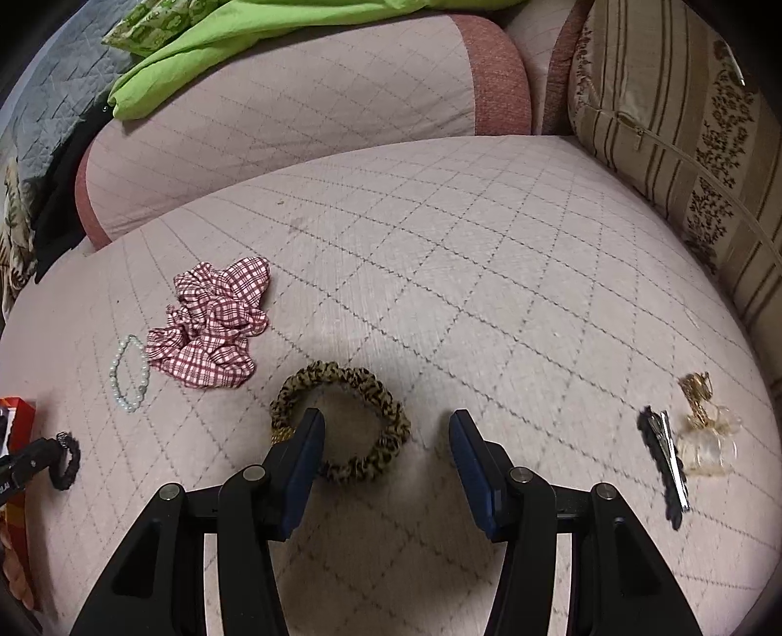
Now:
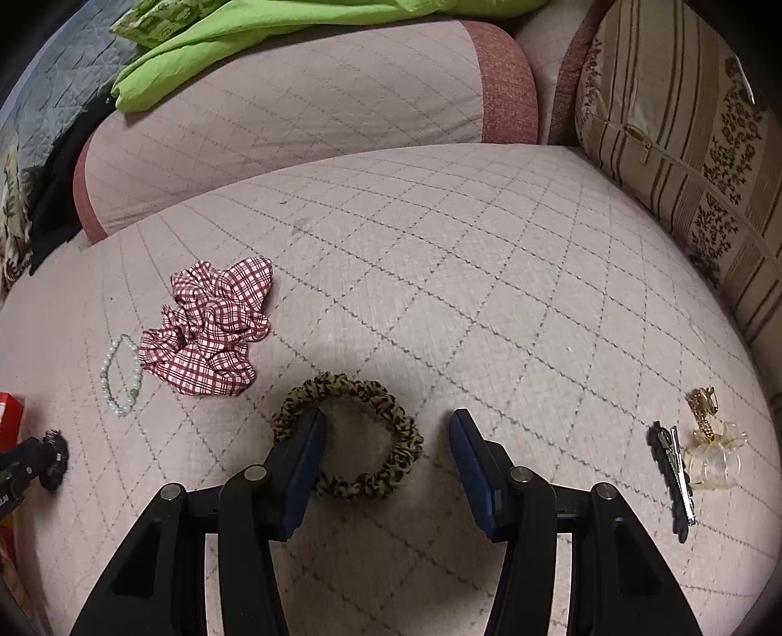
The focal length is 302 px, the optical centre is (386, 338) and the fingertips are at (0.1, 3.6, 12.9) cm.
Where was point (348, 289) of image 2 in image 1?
[341, 283]
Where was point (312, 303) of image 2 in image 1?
[308, 297]
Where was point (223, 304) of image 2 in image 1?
[223, 301]
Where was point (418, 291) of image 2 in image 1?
[407, 283]
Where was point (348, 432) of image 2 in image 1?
[338, 417]
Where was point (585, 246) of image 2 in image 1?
[575, 234]
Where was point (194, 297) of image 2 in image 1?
[196, 296]
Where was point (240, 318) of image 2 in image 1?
[239, 314]
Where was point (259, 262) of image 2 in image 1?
[255, 261]
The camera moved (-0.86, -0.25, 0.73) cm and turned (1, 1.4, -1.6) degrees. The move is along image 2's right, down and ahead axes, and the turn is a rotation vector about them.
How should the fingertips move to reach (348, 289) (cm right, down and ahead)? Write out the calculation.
Match in image 1: (341, 283)
Lens distortion: small
Corrected for the turn = (341, 283) rotated by (-1, -1.4, 1.6) degrees = (335, 287)
Parallax in x = 335 - 348 = -13 px
Pixels from centre = 335 - 386 = -51 px
Depth = (focal length * move right - pixels from centre * move ahead) / parallax = (302 * (-0.86) - (-51) * 0.73) / (-13) = (-259.72 - (-37.23)) / (-13) = -222.49 / (-13) = 17.1 cm
Right of the camera = (x - centre x) * depth / focal length = (348 - 386) * 17.1 / 302 = -2.2 cm
Down from the camera = (y - centre y) * depth / focal length = (289 - 338) * 17.1 / 302 = -2.8 cm
Offset = (right, down, depth) - fingertips = (-2.2, -2.8, 17.1) - (0.1, 3.6, 12.9) = (-2.3, -6.4, 4.2) cm
Would closing now pinch that exact spot? no
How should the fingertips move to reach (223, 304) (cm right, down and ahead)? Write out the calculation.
Match in image 1: (223, 301)
Lens distortion: too large to triangulate
Estimated depth ~ 13.5 cm
Right of the camera ~ -8.1 cm
Down from the camera ~ -1.7 cm
Offset = (right, down, depth) - fingertips = (-8.1, -1.7, 13.5) - (0.1, 3.6, 12.9) = (-8.2, -5.3, 0.6) cm
Would closing now pinch that exact spot? no
